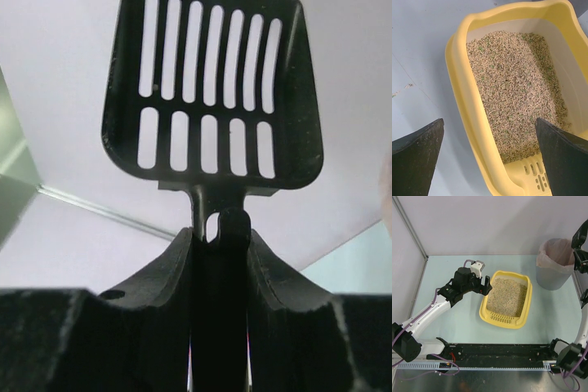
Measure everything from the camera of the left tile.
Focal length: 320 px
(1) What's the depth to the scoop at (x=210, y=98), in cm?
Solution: 18.7 cm
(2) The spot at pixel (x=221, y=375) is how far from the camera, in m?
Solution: 0.121 m
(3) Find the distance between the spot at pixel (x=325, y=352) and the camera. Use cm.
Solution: 4.2 cm
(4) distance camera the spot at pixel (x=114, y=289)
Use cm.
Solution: 8.1 cm
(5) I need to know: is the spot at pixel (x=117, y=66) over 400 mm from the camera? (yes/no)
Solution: No
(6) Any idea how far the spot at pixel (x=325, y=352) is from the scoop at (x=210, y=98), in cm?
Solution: 16.5 cm
